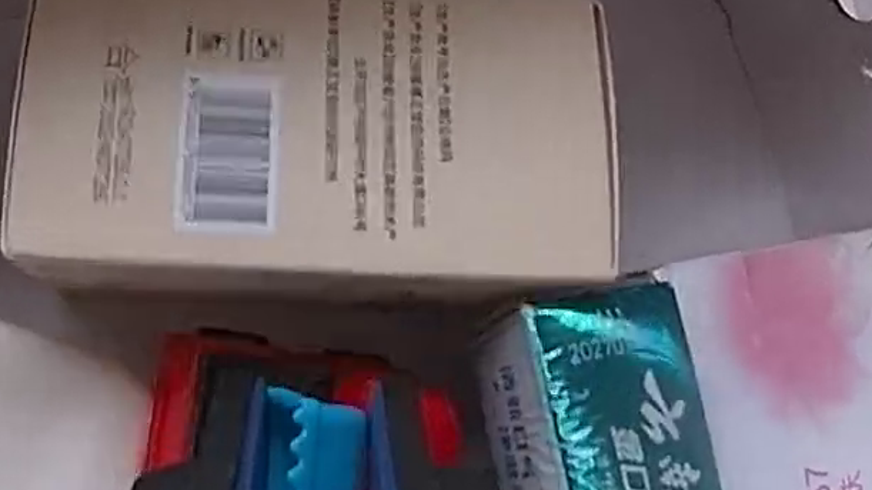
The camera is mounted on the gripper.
At its longest, the barcode at (231, 115) measures roughly 0.022 meters.
A straight line from the teal packet at (588, 386) to the barcode at (231, 115) would be 0.070 meters long.
The real width of the barcode at (231, 115) is roughly 0.014 meters.
